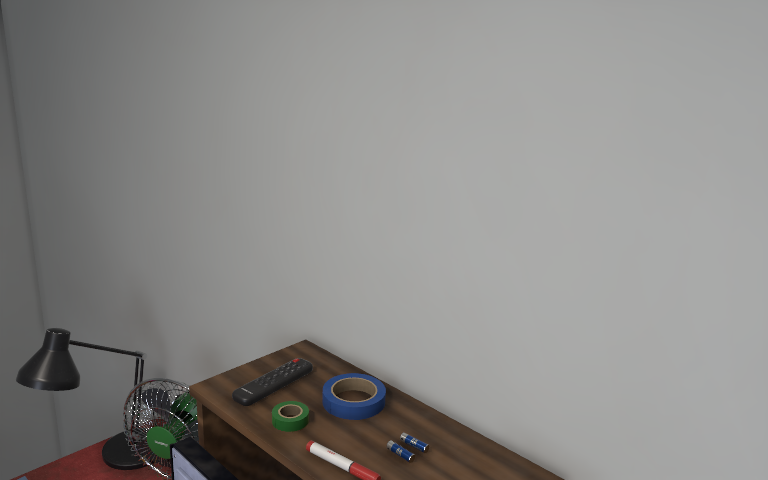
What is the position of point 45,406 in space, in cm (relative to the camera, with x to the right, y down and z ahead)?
(-133.9, 65.9, 271.8)

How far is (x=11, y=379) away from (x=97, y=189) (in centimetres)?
104.4

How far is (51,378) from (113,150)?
0.663 meters

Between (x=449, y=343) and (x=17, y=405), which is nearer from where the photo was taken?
(x=449, y=343)

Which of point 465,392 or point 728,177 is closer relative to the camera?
point 728,177

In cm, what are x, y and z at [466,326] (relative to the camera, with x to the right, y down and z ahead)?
(13.6, 14.2, 113.0)

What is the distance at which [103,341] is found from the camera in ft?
7.361

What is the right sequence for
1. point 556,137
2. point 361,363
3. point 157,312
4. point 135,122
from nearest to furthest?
point 556,137
point 361,363
point 135,122
point 157,312

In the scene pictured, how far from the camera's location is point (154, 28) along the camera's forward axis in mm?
1612

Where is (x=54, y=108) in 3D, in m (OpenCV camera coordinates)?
(-1.017, -0.406, 2.120)

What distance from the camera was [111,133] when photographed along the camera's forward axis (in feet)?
6.182

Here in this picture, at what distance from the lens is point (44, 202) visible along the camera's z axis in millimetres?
2350

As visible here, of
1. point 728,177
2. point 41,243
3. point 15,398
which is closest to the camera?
point 728,177

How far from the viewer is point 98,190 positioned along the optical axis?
2.022 meters

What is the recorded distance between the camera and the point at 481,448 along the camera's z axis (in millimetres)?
1115

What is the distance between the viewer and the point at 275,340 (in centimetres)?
153.4

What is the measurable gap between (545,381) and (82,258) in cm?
170.1

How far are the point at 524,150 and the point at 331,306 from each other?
0.557m

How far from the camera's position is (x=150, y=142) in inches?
68.57

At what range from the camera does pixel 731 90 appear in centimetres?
77.6

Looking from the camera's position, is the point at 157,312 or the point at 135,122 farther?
the point at 157,312

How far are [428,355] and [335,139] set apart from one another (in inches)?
16.69

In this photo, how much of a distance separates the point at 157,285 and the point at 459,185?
1115 mm
